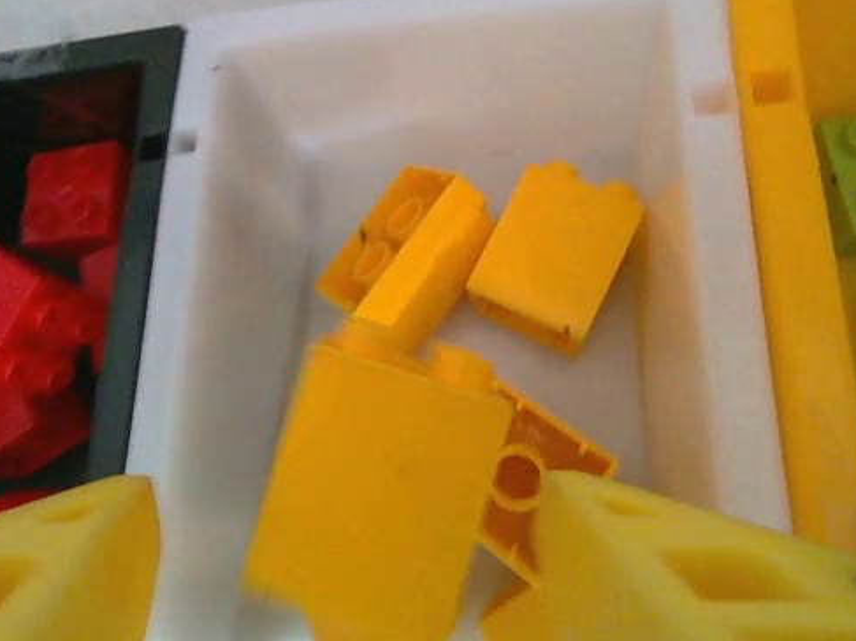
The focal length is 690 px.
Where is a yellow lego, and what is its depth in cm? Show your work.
Position in the image: (563, 234)
Endpoints: (498, 223), (612, 278)
Size in the image = √((612 − 498)² + (278 − 223)²) = 127 px
Physical size ≈ 3.1 cm
Depth = focal length × physical size / size in the image = 690 × 3.1 / 127 = 16.8 cm
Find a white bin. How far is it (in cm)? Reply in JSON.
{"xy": [594, 67], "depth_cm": 15.7}
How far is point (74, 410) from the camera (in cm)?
21.7
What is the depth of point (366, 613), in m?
0.107
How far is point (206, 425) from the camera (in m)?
0.148
